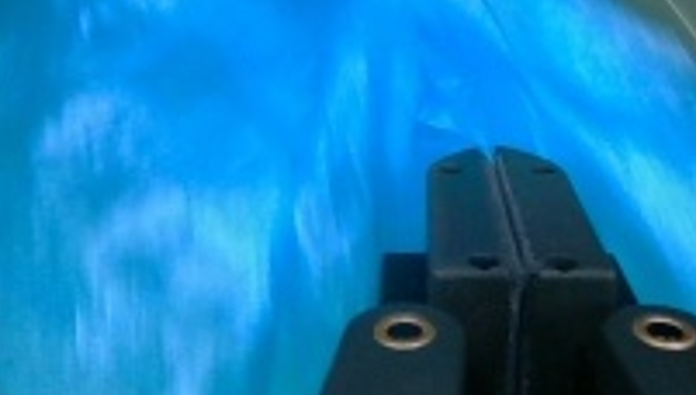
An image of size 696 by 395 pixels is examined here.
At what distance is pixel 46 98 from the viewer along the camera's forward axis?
166 mm

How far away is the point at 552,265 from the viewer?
82mm

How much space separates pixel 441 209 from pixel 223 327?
0.168 ft

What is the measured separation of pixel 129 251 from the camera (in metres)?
0.141

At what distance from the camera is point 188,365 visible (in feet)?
0.408

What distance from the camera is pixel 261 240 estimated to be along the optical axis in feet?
0.460

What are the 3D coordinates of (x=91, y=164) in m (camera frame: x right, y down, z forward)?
(-0.051, -0.007, 0.155)

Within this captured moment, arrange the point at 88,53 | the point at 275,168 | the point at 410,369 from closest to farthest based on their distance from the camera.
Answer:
1. the point at 410,369
2. the point at 275,168
3. the point at 88,53

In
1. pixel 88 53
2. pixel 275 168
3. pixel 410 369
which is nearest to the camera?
pixel 410 369

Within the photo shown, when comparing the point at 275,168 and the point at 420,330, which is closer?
the point at 420,330

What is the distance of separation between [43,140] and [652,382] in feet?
0.432

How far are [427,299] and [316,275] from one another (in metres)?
0.052

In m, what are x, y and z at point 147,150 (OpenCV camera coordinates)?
(-0.041, -0.010, 0.158)

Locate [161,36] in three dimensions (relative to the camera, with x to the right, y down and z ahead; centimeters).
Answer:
(-4.2, -3.6, 17.3)

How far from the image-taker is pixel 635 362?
6.6cm

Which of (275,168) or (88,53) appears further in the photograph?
(88,53)

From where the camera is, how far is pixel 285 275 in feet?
0.440

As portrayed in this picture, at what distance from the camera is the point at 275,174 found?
0.149m

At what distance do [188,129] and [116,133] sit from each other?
0.015 meters

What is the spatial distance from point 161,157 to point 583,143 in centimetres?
8.6

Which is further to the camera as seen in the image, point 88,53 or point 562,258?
point 88,53

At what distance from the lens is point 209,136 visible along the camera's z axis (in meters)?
0.160
